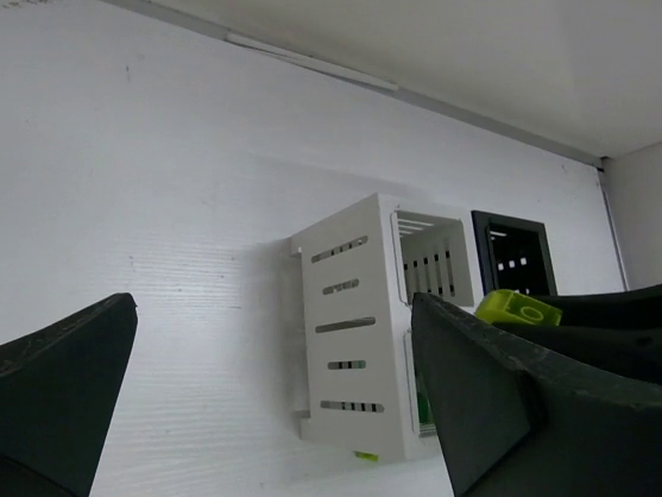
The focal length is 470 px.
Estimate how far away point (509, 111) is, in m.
0.69
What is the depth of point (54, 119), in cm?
36.9
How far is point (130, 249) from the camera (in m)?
0.38
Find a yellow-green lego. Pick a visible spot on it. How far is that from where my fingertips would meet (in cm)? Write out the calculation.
Where the fingertips would meet: at (270, 302), depth: about 14.9 cm
Yellow-green lego: at (503, 304), depth: about 29.7 cm
Ahead = object depth - fingertip depth = 29.7 - 14.9 = 14.8 cm
Right of the fingertips: about 14.3 cm
Down from the fingertips: about 1.8 cm
Total distance = sqrt(ahead^2 + right^2 + down^2) = sqrt(14.8^2 + 14.3^2 + 1.8^2) = 20.7 cm
